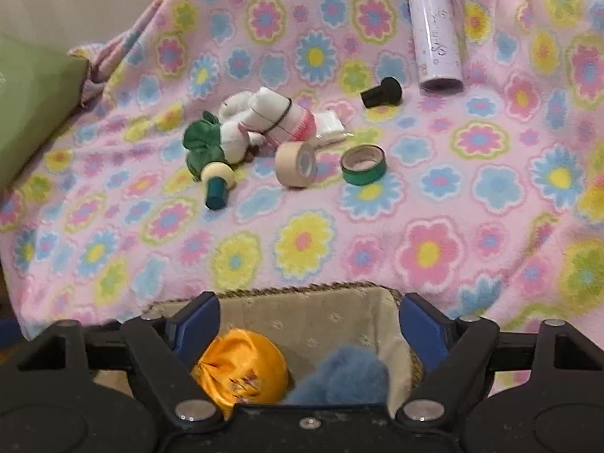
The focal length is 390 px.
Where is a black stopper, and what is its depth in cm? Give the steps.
Location: (387, 94)
Edges: (360, 94), (402, 89)
Size in the image = √((402 - 360)² + (94 - 89)²) = 42 px
True size ≈ 5.8 cm
Distance from the camera = focal length × true size / size in the image = 390 × 5.8 / 42 = 53.9 cm
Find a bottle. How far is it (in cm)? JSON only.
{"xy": [431, 11], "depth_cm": 47.7}
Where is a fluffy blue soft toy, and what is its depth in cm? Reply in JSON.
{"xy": [352, 376], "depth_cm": 25.9}
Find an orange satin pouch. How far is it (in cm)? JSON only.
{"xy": [242, 367], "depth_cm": 29.2}
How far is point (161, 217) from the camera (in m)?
0.442
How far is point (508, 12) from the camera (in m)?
0.404
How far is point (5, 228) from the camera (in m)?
0.458
